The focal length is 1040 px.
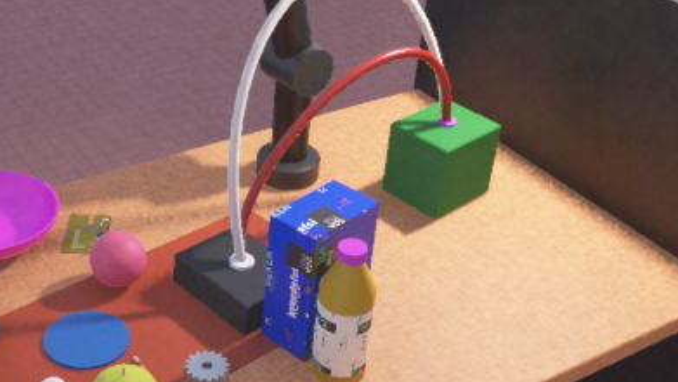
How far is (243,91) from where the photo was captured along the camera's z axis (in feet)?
3.83

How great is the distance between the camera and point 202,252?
122.5cm

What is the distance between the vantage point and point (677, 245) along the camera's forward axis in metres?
1.39

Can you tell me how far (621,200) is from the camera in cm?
144.2

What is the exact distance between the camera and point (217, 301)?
118.6cm

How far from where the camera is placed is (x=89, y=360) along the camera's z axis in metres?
1.11

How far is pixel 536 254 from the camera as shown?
1367mm
